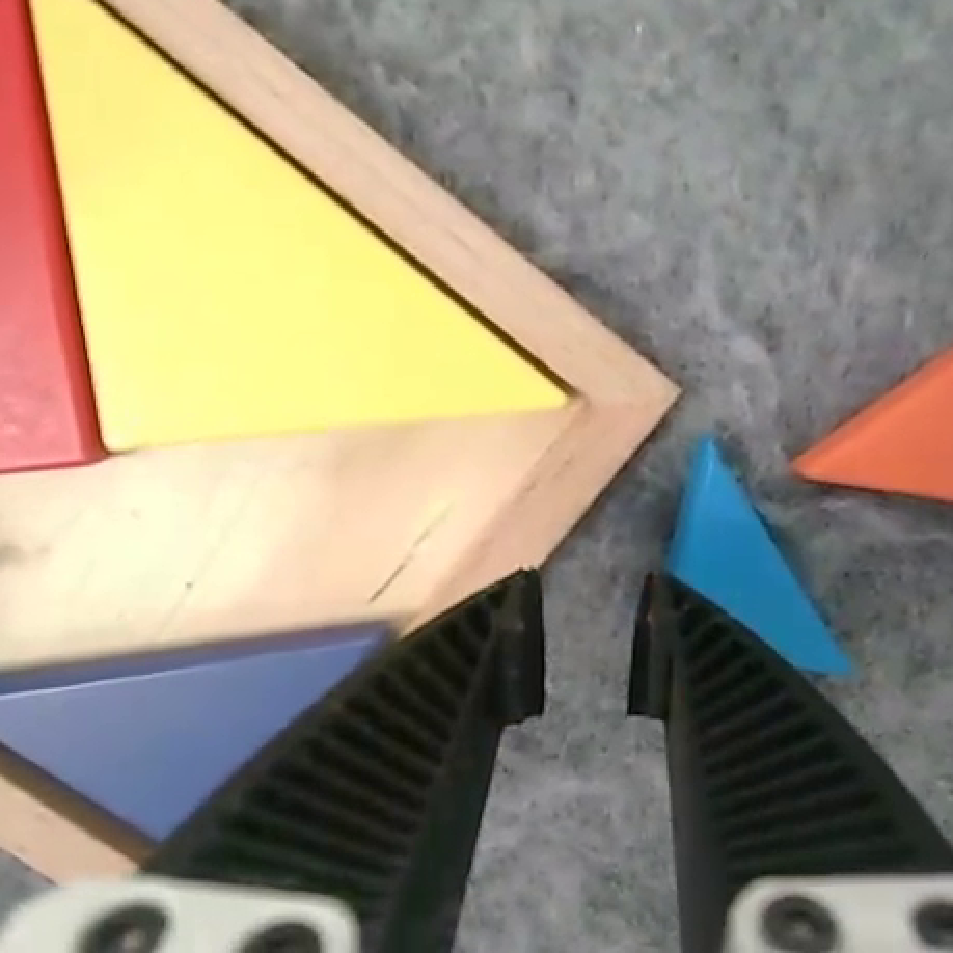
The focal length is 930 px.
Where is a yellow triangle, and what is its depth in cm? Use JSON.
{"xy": [243, 250], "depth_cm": 13.5}
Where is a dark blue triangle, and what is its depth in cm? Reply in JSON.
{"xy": [158, 723], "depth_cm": 14.3}
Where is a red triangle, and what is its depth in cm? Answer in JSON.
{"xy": [5, 270], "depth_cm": 13.1}
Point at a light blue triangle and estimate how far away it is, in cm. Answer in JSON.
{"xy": [752, 569], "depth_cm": 15.0}
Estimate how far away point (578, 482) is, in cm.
14.5
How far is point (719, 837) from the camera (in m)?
0.085
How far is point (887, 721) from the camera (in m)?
0.166
